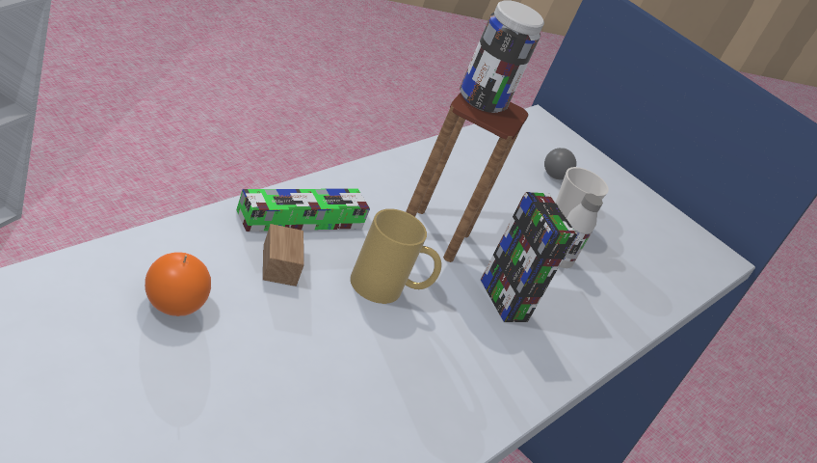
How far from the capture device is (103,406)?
1052 mm

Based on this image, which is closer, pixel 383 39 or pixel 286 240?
pixel 286 240

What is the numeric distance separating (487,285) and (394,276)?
18.5 centimetres

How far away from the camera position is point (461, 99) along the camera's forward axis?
1363 millimetres

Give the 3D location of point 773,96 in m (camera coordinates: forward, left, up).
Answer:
(1.674, -0.620, 0.228)

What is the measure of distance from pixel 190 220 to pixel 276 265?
5.88 inches

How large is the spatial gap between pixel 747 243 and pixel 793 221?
0.095 metres

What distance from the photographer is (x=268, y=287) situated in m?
1.284

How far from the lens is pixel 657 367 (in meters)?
1.952

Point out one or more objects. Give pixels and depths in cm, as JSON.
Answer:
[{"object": "block", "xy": [283, 255], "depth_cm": 128.2}]

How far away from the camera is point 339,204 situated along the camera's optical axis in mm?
1412

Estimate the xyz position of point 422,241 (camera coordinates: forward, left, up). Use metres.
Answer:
(1.294, -0.018, -0.013)

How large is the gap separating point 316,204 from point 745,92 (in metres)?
0.794

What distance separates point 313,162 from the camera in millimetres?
2872

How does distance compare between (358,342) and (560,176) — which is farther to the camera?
(560,176)

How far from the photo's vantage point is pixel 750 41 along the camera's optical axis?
4577 millimetres

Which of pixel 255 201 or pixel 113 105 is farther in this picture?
pixel 113 105

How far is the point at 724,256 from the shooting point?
175.5cm
